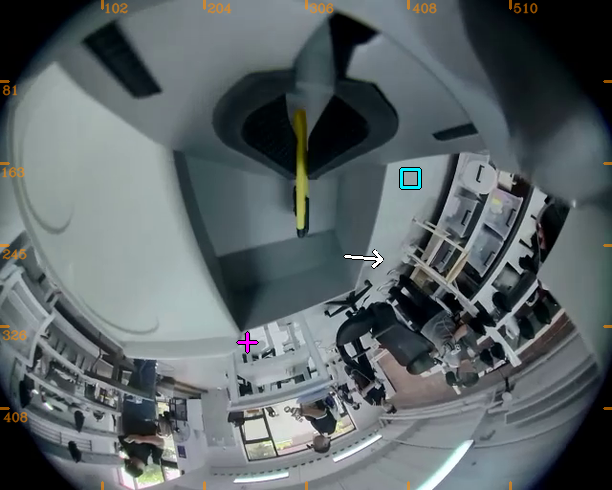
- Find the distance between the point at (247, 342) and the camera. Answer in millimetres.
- 1347 mm
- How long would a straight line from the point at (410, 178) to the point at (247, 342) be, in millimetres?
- 2295 mm
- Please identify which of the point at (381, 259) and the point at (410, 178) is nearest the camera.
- The point at (410, 178)
